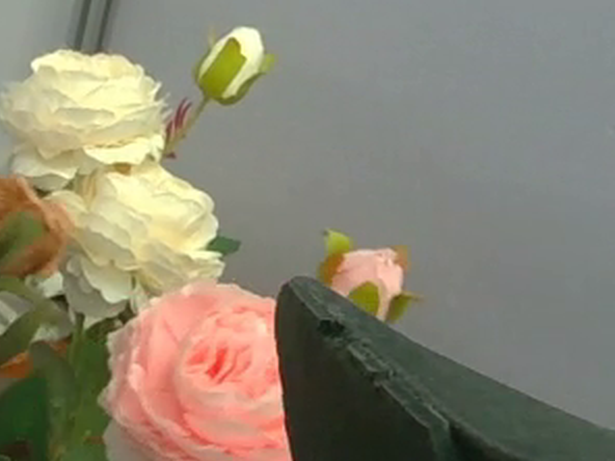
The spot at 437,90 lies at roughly 71.8 cm from the camera.
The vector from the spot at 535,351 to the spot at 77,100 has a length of 50.2 cm.
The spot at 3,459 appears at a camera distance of 29.8 cm.
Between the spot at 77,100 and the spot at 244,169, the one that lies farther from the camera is the spot at 244,169.
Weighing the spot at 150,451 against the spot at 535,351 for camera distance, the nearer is the spot at 150,451.
